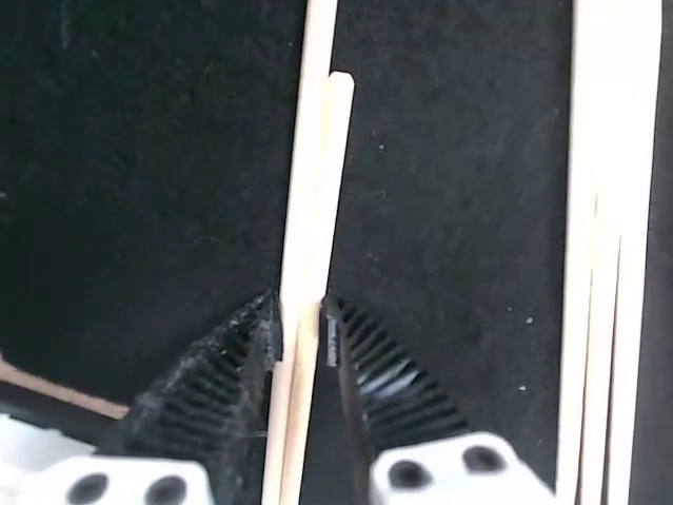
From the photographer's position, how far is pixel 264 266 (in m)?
0.117

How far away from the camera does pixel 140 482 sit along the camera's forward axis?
0.237 ft

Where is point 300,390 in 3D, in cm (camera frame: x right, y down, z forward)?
(-0.9, 3.6, 12.6)

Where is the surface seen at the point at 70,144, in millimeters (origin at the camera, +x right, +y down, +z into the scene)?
(-58, -23, 104)

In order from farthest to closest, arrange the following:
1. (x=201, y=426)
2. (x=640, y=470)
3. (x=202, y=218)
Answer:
1. (x=640, y=470)
2. (x=202, y=218)
3. (x=201, y=426)

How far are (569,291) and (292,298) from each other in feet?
0.233

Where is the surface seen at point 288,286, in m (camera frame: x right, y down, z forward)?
(-0.012, 0.008, 0.118)

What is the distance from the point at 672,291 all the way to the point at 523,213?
48mm

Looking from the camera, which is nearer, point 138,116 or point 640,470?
point 138,116

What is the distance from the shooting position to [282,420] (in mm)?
129

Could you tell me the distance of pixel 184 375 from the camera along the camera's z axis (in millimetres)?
97

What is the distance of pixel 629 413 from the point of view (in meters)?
0.140

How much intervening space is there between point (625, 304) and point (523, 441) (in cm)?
4.9

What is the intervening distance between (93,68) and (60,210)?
0.033 meters

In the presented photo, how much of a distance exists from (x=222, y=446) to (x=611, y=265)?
0.102 m

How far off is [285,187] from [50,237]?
0.056m

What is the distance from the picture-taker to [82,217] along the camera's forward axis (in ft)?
0.359

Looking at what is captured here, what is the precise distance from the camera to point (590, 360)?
0.435ft

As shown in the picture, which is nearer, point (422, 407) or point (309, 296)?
point (422, 407)

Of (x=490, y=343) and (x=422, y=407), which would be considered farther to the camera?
(x=490, y=343)

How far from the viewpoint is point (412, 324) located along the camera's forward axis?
0.413 feet

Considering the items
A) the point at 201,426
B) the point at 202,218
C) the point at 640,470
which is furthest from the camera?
the point at 640,470

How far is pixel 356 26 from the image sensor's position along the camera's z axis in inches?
3.86
